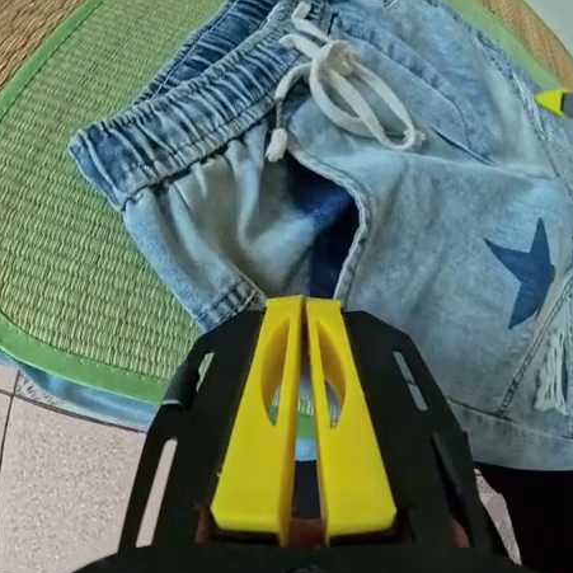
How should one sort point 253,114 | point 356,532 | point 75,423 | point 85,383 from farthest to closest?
point 75,423 → point 253,114 → point 85,383 → point 356,532

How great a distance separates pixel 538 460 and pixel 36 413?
2.798 feet

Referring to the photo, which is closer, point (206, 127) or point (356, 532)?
point (356, 532)

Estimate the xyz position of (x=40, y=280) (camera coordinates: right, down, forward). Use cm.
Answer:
(-13.4, -0.6, 16.9)

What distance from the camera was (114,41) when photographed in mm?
217

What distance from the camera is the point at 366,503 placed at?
0.06 meters

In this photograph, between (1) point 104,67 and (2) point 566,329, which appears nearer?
(1) point 104,67

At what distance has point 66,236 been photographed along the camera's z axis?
180 mm

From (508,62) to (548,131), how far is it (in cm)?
12.9

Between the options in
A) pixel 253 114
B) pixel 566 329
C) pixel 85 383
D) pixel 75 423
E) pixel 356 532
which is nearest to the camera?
pixel 356 532

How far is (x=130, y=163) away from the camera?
6.64 inches

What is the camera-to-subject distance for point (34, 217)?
6.86 inches

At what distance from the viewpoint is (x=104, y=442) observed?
0.65m

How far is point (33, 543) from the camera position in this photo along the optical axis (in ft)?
1.75

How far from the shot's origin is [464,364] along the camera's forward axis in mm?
250

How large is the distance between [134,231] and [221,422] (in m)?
0.12

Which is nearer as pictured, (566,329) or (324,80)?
(324,80)

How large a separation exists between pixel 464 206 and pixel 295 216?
16.3cm

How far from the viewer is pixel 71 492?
1.959 ft

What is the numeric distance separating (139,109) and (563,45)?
45.40 inches

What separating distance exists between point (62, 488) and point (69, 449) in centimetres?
9.1

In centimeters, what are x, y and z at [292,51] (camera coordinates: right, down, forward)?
(0.3, -17.7, 23.8)

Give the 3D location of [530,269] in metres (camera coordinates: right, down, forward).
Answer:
(0.228, -0.020, 0.288)
